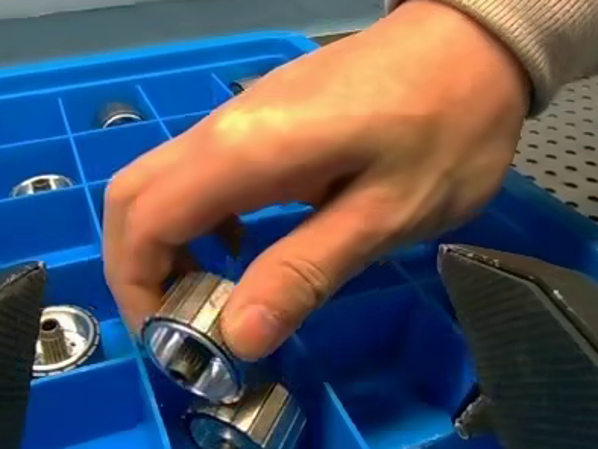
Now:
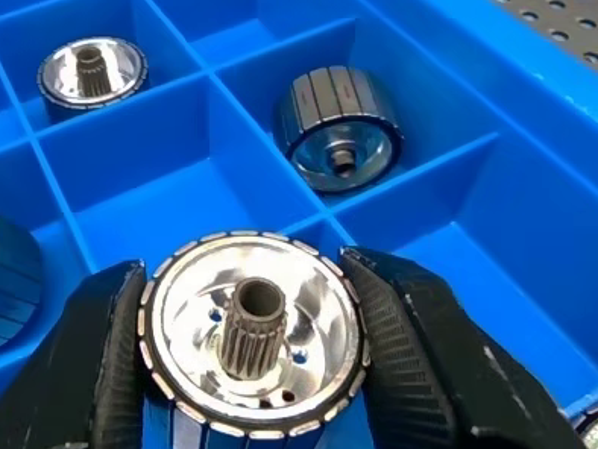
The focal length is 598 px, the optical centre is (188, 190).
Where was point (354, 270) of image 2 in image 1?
on the gripper
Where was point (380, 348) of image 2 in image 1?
on the gripper
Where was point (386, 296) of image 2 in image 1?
on the gripper
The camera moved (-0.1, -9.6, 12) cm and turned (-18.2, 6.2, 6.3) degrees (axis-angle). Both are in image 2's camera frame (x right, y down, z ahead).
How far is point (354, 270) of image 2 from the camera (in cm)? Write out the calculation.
Same point in image 1: it moves with the camera, so can't triangulate
Depth ≈ 9.9 cm
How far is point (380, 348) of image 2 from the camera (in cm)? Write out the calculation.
Same point in image 1: it moves with the camera, so can't triangulate
Depth ≈ 8.6 cm
